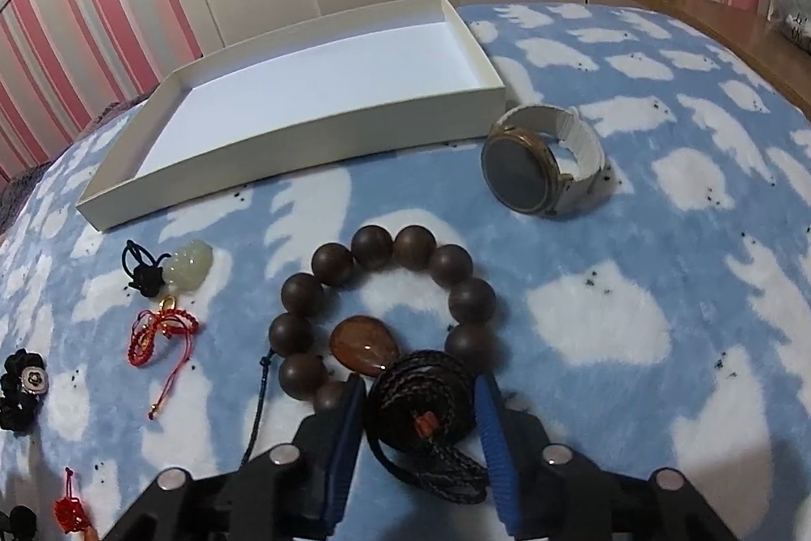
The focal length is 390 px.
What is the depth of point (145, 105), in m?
0.298
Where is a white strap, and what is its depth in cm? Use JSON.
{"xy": [590, 148], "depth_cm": 18.7}
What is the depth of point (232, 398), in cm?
14.7
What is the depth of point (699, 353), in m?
0.127
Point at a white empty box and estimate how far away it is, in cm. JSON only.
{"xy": [318, 121], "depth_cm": 19.8}
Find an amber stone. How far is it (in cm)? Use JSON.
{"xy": [365, 351], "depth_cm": 14.0}
